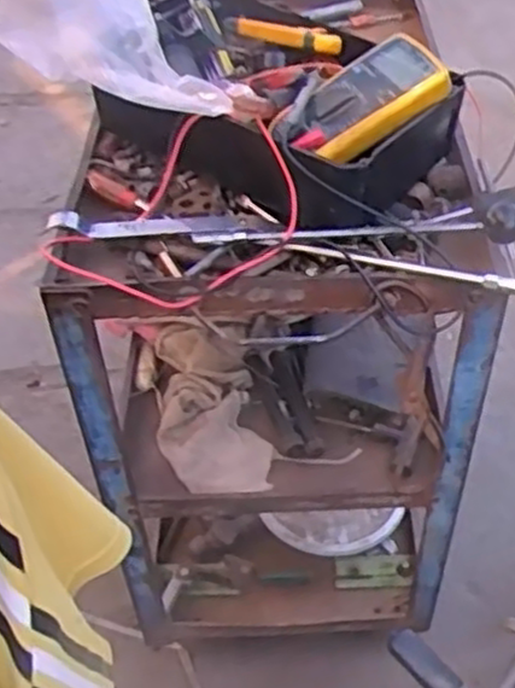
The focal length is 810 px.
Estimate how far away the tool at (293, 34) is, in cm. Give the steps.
Edge pixels: (231, 25), (343, 46)
Real size across the view: about 11.9 cm
Size in pixels = sqrt((343 - 231)^2 + (46 - 25)^2) = 114 px
Distance = focal length * real size / size in pixels = 810 * 11.9 / 114 = 84.6 cm
